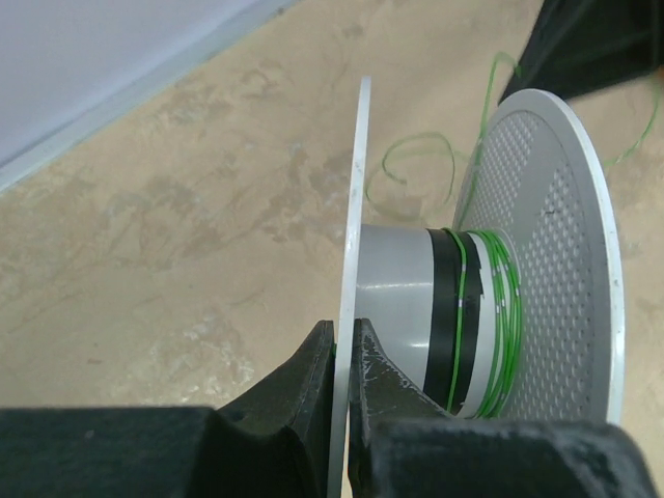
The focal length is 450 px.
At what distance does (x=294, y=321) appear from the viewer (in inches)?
16.84

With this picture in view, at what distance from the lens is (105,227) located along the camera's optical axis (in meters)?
0.448

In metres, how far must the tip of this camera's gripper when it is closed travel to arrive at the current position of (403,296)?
0.025

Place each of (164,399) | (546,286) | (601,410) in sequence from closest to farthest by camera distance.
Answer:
(601,410), (546,286), (164,399)

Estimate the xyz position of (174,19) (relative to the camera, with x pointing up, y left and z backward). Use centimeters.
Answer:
(24.2, 16.4, -48.3)

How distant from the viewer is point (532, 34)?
0.763 ft

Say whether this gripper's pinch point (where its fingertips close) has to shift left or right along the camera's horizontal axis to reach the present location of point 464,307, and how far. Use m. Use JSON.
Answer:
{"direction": "right", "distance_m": 0.042}

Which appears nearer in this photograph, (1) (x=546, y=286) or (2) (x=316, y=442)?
(2) (x=316, y=442)

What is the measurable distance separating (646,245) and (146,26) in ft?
1.874

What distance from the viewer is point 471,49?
50.7 cm

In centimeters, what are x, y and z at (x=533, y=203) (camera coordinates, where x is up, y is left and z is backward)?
(1.6, -7.2, -15.2)

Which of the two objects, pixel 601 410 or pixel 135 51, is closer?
pixel 601 410

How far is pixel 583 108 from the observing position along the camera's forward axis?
49.1 centimetres

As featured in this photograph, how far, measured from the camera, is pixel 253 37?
0.505m

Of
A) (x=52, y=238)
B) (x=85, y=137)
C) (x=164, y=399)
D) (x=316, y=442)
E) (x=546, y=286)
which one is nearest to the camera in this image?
(x=316, y=442)

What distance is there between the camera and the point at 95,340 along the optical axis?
0.422 m

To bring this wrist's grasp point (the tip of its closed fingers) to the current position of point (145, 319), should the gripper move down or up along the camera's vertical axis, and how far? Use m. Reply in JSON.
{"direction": "down", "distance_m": 0.039}

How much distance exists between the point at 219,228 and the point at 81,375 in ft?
0.583

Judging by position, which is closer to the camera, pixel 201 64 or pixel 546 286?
pixel 546 286

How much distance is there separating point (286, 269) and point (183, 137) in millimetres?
176

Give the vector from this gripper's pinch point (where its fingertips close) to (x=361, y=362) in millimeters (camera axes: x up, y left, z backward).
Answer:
(0, -2, 44)

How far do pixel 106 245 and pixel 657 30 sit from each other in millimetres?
457

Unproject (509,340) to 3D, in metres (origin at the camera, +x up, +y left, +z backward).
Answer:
(-0.032, -0.063, -0.152)

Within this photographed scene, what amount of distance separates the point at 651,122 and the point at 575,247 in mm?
496

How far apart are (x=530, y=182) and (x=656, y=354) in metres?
0.392

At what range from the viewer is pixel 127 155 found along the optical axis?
18.42 inches

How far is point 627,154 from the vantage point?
477 millimetres
